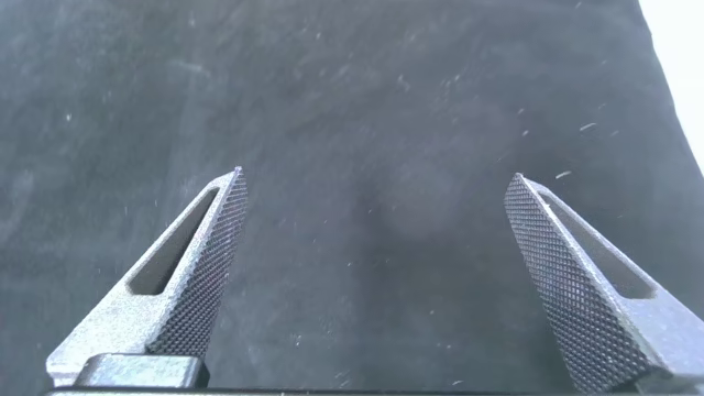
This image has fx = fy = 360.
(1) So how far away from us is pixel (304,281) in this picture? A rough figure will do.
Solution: 20 cm
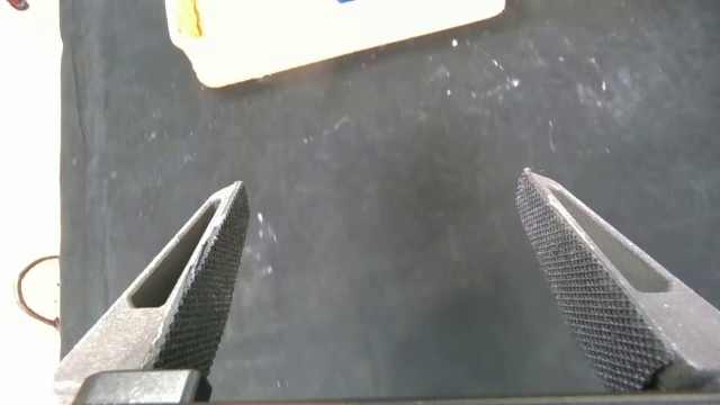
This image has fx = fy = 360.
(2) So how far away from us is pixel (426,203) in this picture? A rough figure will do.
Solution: 38 cm
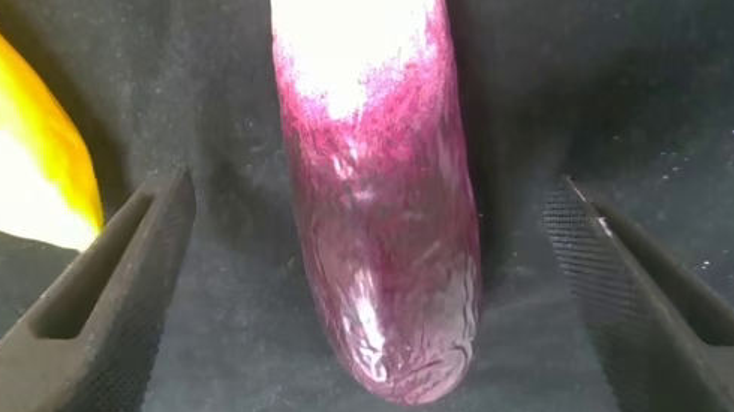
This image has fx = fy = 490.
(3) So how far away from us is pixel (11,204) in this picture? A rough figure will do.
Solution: 11 cm
